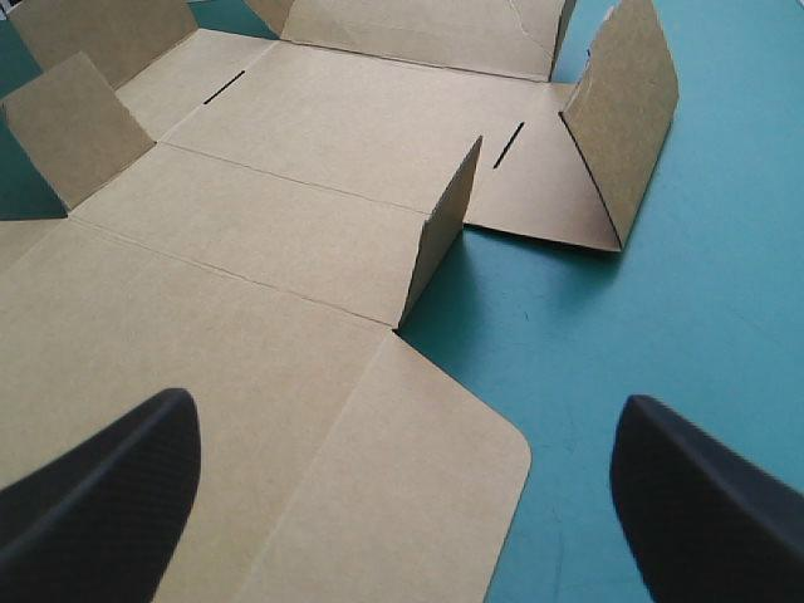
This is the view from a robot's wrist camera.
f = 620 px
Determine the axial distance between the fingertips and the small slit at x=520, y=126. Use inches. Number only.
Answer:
15.2
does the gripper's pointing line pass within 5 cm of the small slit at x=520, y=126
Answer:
nope
